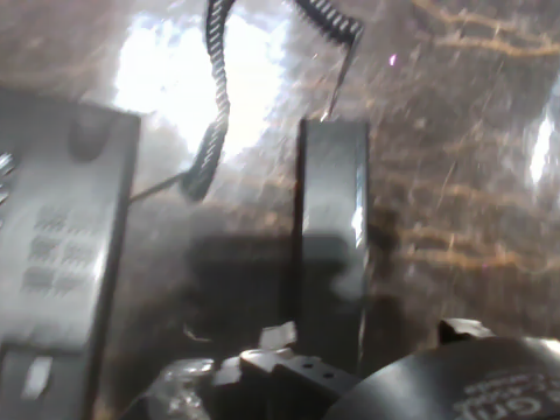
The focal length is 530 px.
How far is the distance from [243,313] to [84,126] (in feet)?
0.52

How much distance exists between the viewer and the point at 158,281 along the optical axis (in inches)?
13.92

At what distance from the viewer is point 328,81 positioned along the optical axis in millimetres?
358

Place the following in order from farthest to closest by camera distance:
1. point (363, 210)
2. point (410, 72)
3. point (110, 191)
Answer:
point (410, 72) > point (363, 210) > point (110, 191)

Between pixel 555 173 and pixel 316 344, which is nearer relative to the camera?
pixel 316 344

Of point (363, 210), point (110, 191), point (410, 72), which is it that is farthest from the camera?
point (410, 72)

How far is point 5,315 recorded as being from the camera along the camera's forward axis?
29.9cm

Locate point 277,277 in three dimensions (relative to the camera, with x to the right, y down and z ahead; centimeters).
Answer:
(-0.2, 4.6, 36.3)

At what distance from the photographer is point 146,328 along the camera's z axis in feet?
1.16

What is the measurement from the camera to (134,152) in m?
0.33

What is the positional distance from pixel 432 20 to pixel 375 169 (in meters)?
0.11

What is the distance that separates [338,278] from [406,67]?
0.15m

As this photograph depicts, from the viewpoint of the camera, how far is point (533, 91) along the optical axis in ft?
1.24

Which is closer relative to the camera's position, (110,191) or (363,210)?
(110,191)

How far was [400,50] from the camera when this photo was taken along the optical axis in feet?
1.19

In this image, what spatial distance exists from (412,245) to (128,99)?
0.712 feet

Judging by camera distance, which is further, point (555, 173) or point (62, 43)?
point (555, 173)

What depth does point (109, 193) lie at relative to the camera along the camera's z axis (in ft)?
1.04

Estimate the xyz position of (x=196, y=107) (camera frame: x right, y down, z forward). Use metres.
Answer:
(-0.055, -0.067, 0.349)

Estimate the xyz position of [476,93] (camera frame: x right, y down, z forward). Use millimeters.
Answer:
(137, -81, 372)

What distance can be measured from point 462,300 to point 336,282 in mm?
108

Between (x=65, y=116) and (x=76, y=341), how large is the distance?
0.442 feet

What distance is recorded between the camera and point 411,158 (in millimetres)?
370
